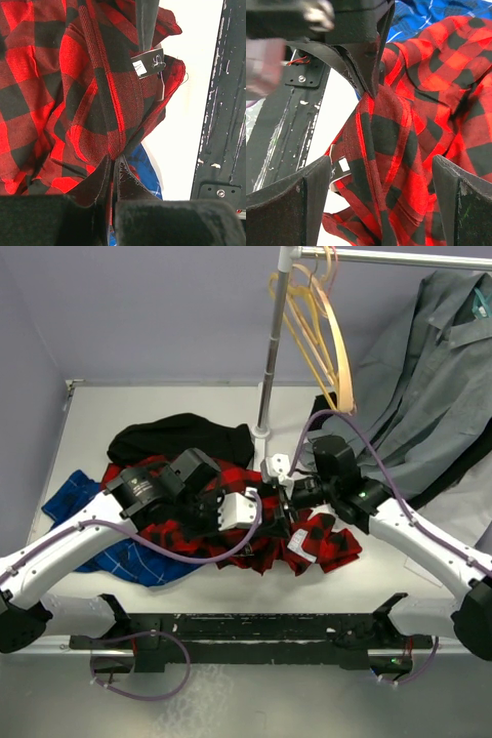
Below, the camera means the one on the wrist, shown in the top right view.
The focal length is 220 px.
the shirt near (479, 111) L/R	Right
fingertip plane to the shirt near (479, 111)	13.3 cm
